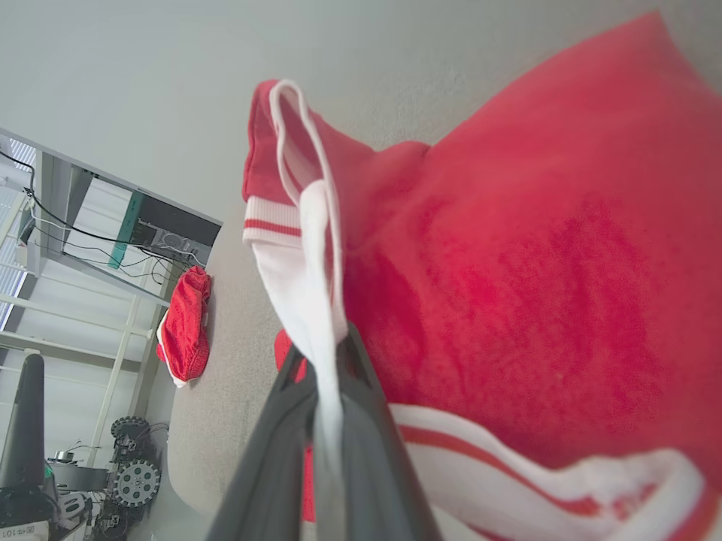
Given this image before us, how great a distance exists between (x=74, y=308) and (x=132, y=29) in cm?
208.6

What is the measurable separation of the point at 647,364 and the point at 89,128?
1.063m

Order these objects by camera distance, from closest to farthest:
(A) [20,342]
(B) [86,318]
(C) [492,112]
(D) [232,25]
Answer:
(C) [492,112], (D) [232,25], (A) [20,342], (B) [86,318]

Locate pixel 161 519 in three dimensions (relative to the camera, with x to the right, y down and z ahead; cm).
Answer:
(-85.3, 106.9, 140.9)

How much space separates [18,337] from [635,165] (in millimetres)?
2694

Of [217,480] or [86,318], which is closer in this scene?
[217,480]

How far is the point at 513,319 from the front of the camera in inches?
4.83

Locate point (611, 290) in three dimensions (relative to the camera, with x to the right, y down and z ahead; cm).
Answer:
(7.2, 0.6, 11.4)

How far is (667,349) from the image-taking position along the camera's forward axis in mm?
101

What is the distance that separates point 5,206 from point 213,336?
2467 millimetres

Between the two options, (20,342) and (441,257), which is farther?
(20,342)

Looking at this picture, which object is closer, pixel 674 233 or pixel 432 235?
pixel 674 233

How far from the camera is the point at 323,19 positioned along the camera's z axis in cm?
63.5

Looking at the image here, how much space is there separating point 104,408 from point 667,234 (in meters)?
2.645

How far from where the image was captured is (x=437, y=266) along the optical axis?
145 millimetres

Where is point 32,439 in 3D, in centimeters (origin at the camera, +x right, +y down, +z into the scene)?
(-20.0, 10.3, 19.4)

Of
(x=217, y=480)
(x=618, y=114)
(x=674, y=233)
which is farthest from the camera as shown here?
(x=217, y=480)

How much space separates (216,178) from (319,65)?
42.0 centimetres

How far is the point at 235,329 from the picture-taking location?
1.288 feet

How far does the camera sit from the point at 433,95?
9.79 inches

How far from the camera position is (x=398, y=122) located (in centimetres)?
26.9

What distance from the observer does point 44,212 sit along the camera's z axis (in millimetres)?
1112

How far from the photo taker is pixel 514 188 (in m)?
0.142
